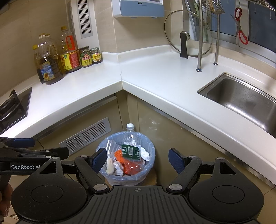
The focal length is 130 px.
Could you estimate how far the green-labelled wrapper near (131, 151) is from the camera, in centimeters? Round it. The camera is 49 cm from the green-labelled wrapper near (131, 151).
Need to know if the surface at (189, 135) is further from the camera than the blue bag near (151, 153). nope
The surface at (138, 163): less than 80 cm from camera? yep
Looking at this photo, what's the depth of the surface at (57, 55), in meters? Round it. Close to 0.51 m.
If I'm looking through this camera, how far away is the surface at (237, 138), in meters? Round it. The depth is 0.23 m.
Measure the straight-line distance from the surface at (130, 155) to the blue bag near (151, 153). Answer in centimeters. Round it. They're about 9 cm apart.
